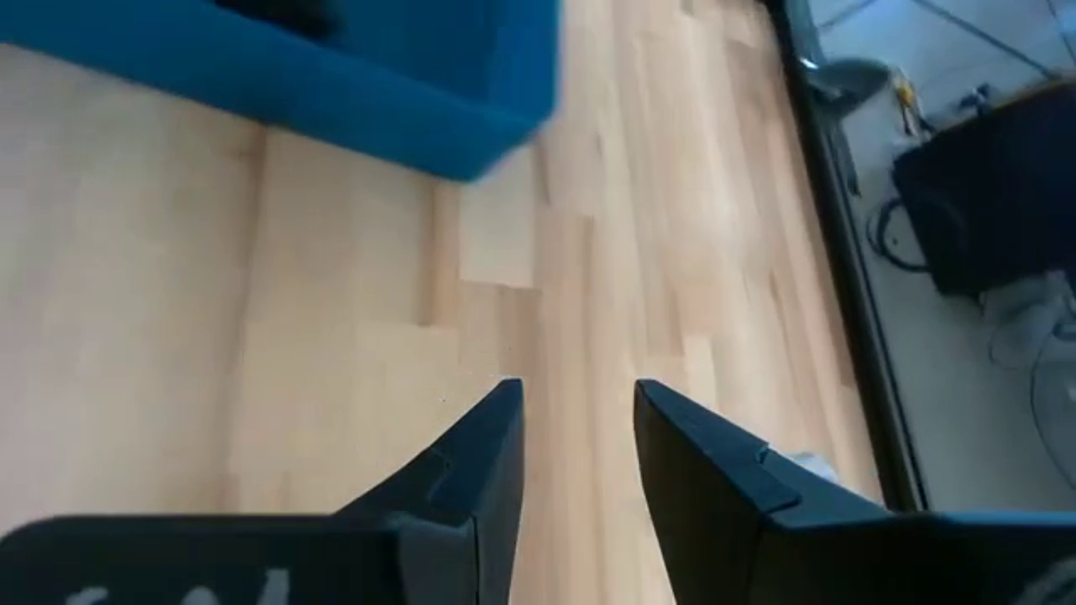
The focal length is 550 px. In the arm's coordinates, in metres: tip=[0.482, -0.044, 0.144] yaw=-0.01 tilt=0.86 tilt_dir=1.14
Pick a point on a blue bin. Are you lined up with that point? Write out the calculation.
Blue bin: at (424, 89)
Spot straight below the gripper: (411, 473)
Error right in the image ≈ -0.026 m (measured parallel to the ground, though from here the point appears right of the landing spot)
Error up in the image ≈ 0.140 m
Image right, in the arm's axes = (cos(yaw), sin(yaw)) = (cos(-0.01), sin(-0.01)) = (1.000, -0.010)
Image up, in the arm's axes = (-sin(yaw), cos(yaw)) = (0.010, 1.000)
Move = error right × image right + error up × image up = -0.026 × (1.000, -0.010) + 0.140 × (0.010, 1.000) = (-0.025, 0.140) m
Goal = tip + move = (0.482, -0.044) + (-0.025, 0.140) = (0.457, 0.096) m
Distance to move = √((-0.025)² + 0.140²) = 0.142 m
Lined up (within 0.02 m)? 0.142 ≥ 0.02, so no
